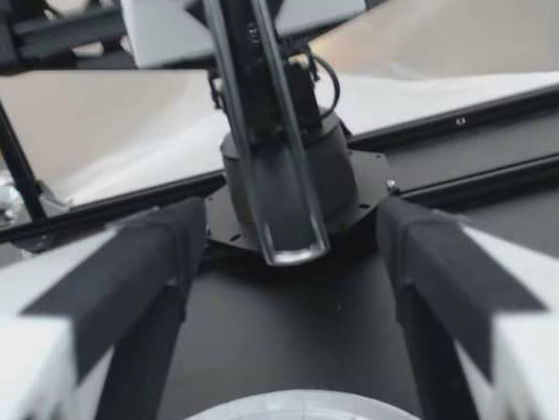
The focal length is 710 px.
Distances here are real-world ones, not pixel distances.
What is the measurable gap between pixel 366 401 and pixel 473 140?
42.7 centimetres

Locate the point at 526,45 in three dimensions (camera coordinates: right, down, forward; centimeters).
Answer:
(32.5, -21.8, 93.4)

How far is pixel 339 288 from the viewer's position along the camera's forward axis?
1.982ft

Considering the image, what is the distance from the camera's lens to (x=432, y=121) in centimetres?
83.3

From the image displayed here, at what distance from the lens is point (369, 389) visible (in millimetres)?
484

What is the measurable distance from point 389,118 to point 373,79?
0.139m

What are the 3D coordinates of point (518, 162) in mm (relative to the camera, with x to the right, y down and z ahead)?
(236, -47, 700)

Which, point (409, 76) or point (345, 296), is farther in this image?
point (409, 76)

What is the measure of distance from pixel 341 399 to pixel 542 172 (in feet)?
1.133

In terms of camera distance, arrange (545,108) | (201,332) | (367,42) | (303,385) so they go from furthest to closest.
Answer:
(367,42), (545,108), (201,332), (303,385)

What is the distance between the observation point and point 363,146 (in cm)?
84.4

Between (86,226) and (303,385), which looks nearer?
(303,385)

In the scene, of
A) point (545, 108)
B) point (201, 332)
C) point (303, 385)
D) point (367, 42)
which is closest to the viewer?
point (303, 385)

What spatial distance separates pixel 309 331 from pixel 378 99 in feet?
1.644

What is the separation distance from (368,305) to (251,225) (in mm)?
164

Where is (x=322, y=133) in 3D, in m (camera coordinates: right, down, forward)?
(0.040, -0.070, 0.651)

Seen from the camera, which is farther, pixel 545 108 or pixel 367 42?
pixel 367 42

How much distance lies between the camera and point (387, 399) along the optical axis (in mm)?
471

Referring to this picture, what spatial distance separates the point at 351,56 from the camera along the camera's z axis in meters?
1.028

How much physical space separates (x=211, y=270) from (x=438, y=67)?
0.492m

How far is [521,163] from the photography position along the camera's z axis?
2.278 feet

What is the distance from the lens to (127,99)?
0.930 m

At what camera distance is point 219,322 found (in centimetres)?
60.2
